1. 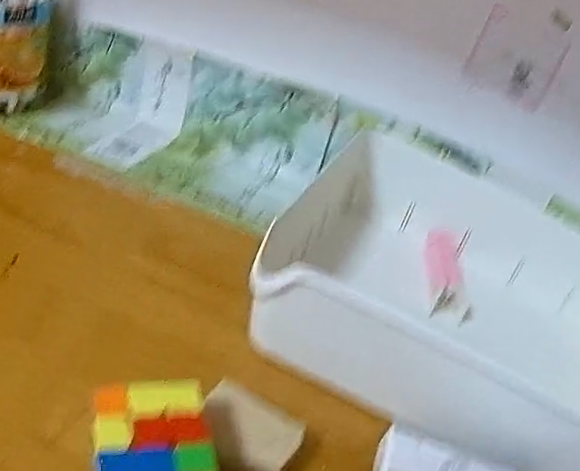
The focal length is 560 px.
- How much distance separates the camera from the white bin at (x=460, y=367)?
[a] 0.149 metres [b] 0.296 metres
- b
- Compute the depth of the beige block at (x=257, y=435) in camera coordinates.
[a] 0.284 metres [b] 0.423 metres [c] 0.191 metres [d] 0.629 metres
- a
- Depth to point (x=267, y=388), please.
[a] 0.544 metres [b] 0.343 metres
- b
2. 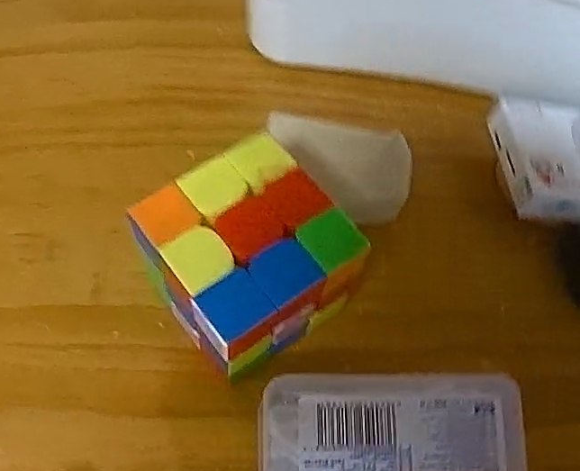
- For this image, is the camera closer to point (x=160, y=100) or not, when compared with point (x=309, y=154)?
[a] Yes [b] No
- b
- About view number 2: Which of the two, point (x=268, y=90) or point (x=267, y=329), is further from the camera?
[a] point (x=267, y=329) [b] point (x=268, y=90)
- b
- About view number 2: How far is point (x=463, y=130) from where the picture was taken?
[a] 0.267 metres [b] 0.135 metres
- a
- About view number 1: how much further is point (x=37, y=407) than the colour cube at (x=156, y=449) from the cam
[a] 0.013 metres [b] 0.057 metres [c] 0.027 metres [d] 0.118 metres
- b
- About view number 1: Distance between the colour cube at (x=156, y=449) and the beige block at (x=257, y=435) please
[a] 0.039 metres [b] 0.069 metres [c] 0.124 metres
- b
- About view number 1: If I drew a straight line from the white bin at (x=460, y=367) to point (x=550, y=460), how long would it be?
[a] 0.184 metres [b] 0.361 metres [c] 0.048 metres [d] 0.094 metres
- d
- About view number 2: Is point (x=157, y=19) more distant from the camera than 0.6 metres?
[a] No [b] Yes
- a
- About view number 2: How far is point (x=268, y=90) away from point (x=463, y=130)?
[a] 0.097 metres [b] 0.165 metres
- a
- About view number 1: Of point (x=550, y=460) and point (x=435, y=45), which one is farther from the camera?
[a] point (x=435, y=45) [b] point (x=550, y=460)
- a
